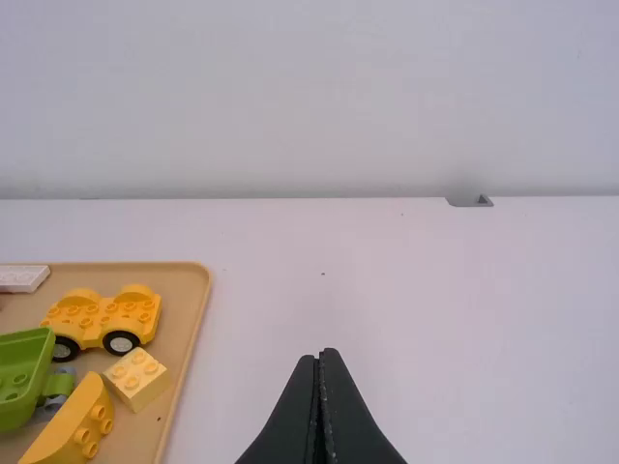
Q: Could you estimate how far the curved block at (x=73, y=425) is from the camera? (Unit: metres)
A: 0.238 m.
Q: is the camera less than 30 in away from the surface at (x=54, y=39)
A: Yes.
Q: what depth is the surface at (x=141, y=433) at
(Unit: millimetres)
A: 265 mm.
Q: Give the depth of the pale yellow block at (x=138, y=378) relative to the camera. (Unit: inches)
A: 10.9 in.
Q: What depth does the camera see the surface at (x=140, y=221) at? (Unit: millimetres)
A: 501 mm.
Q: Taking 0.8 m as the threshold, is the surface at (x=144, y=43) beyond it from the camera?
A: No.
